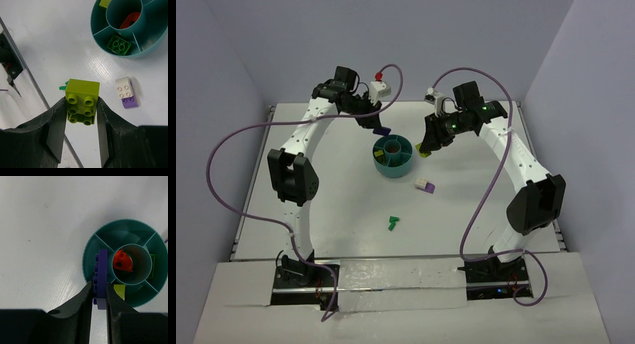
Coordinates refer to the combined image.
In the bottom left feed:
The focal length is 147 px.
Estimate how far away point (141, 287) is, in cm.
29.7
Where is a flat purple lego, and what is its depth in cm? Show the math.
Location: (100, 274)
Opposite edges: (99, 309), (100, 249)
Size in pixels = sqrt((100 - 99)^2 + (309 - 249)^2) = 60 px
Actual size: about 6.9 cm
Distance from the camera = focal length * actual size / size in pixels = 147 * 6.9 / 60 = 16.9 cm
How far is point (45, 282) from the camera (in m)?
0.317
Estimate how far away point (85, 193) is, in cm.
32.0
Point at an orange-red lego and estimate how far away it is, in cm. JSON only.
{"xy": [122, 261], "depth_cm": 29.3}
